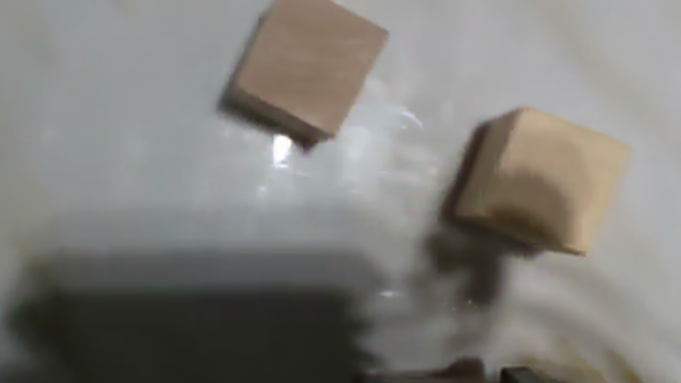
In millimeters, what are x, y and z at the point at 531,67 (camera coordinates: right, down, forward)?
(54, -35, 243)

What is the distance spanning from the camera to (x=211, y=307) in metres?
0.230

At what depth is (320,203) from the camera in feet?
0.769

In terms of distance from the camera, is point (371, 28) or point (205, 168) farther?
point (205, 168)

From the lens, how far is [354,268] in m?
0.235

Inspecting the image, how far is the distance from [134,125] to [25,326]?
0.062m

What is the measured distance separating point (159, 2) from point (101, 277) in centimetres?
7.7

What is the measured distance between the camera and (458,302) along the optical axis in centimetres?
23.9

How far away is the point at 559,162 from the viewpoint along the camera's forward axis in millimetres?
213

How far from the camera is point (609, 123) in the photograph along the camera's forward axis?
246 mm

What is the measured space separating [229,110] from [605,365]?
0.129 m

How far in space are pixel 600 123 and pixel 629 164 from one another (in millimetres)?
15

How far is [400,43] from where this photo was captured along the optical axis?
238 millimetres

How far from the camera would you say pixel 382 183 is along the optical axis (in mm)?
237

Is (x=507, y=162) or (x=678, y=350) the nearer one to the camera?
(x=507, y=162)

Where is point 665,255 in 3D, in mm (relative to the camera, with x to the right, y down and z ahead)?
(93, 18, 247)

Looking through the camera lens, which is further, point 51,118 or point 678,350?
point 678,350

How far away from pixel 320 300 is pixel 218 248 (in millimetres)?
32

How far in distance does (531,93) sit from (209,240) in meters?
0.100

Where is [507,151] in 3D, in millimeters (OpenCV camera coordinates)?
(41, -10, 212)

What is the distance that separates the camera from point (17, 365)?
223 millimetres
